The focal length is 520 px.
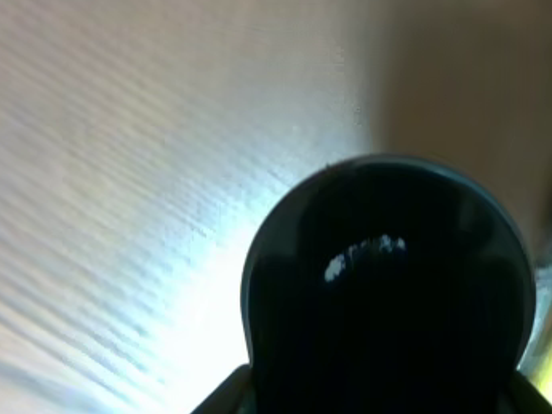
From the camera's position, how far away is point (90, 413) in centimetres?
19.8

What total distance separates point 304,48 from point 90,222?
9.0 cm

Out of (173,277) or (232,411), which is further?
(173,277)

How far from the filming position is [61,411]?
0.200 meters

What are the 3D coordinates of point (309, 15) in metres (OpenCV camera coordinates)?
(0.010, -0.057, 0.154)

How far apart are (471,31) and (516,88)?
0.85 inches

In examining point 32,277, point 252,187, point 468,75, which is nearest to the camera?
point 468,75

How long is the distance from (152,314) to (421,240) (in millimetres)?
126

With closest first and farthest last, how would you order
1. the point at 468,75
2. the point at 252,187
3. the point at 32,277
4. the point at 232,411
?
the point at 232,411 < the point at 468,75 < the point at 252,187 < the point at 32,277

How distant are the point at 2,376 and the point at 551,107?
20.6 cm

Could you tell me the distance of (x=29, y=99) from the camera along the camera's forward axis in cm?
17.9

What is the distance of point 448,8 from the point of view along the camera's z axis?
0.473 ft

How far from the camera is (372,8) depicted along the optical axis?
5.89 inches

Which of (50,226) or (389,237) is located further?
(50,226)

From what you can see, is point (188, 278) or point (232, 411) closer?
point (232, 411)

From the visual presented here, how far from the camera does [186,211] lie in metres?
0.174

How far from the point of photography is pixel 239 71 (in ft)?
0.532

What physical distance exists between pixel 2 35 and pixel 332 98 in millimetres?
103

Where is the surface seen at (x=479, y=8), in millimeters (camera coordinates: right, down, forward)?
(59, -58, 142)

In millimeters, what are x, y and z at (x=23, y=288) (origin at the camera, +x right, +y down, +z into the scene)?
(-83, 28, 193)

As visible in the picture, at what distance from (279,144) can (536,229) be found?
0.277ft

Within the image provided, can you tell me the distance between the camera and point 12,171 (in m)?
0.186

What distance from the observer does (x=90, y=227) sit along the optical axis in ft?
0.600
